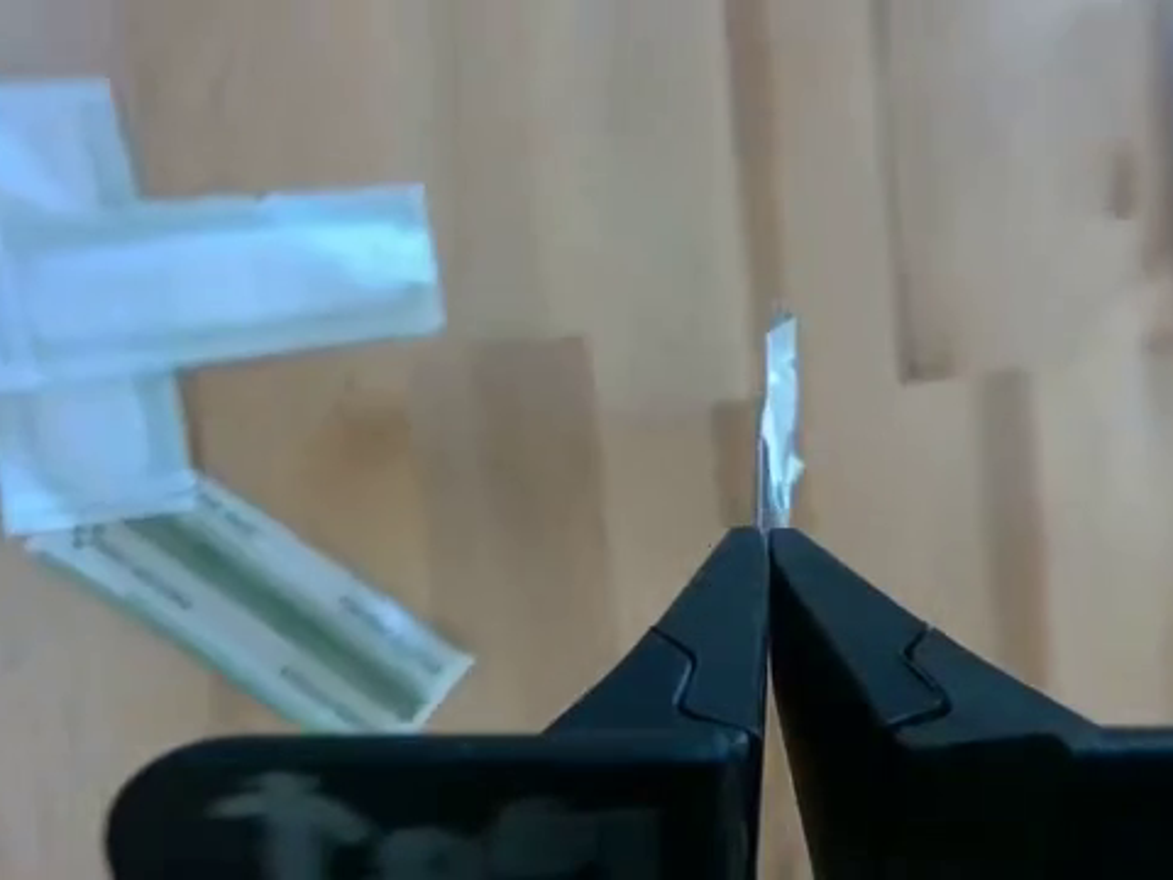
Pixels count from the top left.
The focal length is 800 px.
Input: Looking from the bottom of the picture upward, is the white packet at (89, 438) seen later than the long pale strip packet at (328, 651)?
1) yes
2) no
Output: 1) yes
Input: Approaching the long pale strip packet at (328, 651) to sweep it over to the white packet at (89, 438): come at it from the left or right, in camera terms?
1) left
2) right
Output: 2) right
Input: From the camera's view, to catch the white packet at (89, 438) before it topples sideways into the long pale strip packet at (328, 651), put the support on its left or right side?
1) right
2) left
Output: 1) right
